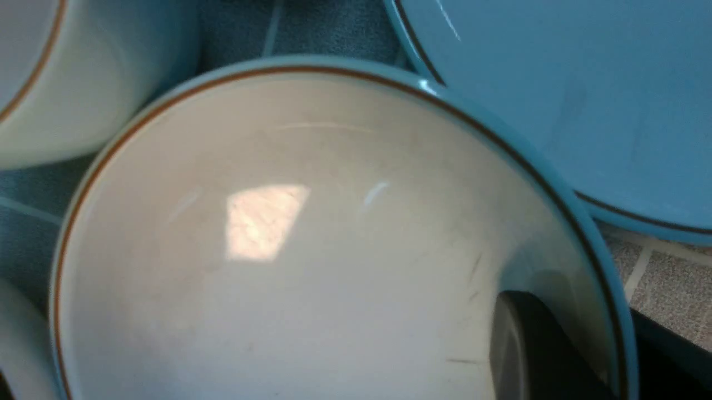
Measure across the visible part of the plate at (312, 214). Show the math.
Actual size ≈ 12.2 cm
Edges: (62, 228), (595, 227)
Size in the image = √((595 - 62)² + (228 - 227)²) = 533 px
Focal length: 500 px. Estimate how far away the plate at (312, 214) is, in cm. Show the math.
Distance = focal length × actual size / size in the image = 500 × 12.2 / 533 = 11.4 cm
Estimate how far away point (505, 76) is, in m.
0.117
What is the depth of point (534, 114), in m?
0.117
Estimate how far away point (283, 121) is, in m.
0.114
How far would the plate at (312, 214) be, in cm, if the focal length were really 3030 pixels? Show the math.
Distance = focal length × actual size / size in the image = 3030 × 12.2 / 533 = 69.4 cm
